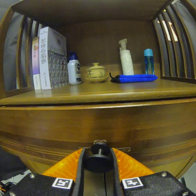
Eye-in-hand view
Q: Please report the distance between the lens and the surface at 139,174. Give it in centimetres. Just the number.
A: 7.1
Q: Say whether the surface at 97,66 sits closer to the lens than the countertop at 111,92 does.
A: no
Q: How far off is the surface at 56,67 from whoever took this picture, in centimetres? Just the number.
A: 36.1
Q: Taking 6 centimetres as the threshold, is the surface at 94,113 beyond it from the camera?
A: yes
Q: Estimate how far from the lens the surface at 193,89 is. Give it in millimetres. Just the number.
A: 163
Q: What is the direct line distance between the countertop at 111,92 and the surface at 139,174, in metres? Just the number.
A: 0.144
